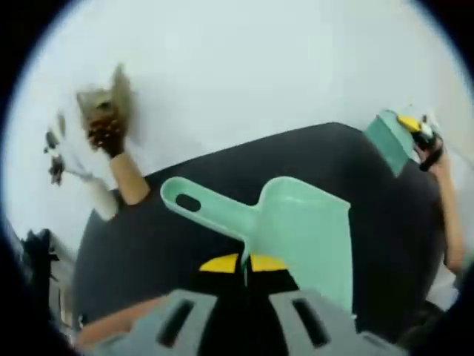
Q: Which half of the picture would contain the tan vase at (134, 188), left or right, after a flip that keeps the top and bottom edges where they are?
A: right
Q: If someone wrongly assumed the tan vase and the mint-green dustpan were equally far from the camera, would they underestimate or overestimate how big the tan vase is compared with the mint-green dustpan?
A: underestimate
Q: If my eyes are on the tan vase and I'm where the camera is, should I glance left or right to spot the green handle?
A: right
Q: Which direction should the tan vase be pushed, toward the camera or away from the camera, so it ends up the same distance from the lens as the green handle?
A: toward the camera
